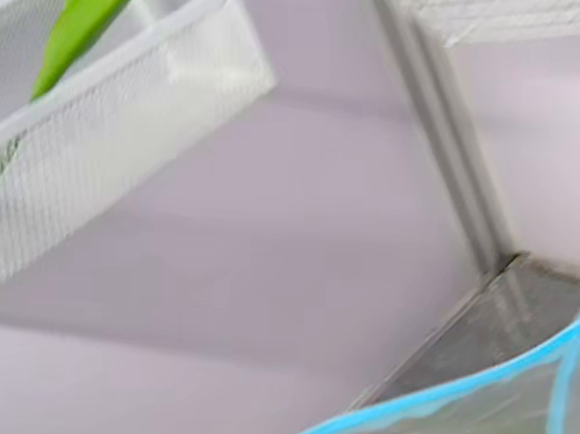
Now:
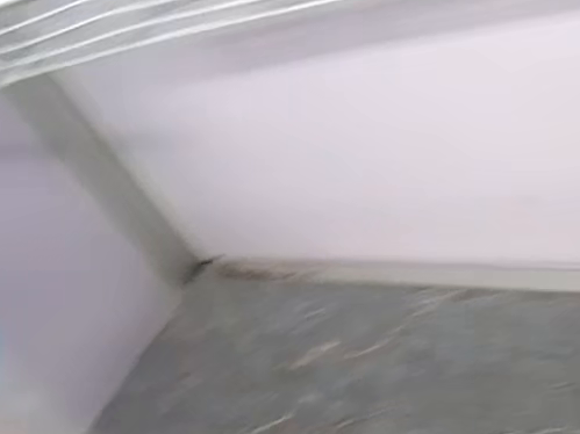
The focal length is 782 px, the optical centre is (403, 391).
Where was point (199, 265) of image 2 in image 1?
[510, 256]
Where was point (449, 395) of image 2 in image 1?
out of view
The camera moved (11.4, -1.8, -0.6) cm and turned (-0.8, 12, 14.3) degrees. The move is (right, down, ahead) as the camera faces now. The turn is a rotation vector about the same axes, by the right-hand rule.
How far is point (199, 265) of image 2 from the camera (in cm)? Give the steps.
Same point in image 1: (510, 256)
Lens distortion: small, but non-square pixels can throw off triangulation
Estimated depth ~ 77.8 cm
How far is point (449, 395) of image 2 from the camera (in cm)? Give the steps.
Same point in image 1: out of view, so can't triangulate
Estimated depth ~ 51.3 cm
